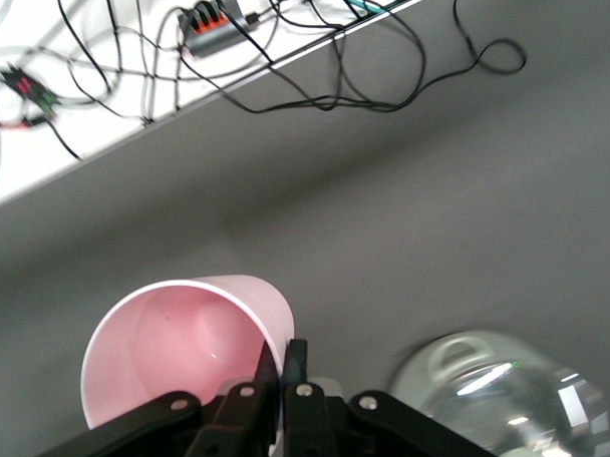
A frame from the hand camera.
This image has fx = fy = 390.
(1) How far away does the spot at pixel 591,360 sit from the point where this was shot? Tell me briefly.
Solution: It's 58.1cm away.
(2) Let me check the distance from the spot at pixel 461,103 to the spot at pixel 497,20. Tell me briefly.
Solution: I get 13.5cm.
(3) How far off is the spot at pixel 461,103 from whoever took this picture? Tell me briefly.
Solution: Approximately 57.9cm.
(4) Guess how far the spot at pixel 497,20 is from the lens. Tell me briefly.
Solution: About 57.7cm.
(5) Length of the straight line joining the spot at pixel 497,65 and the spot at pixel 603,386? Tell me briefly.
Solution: That's roughly 50.9cm.
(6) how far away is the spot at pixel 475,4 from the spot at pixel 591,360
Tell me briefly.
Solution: Roughly 56.2cm in a straight line.
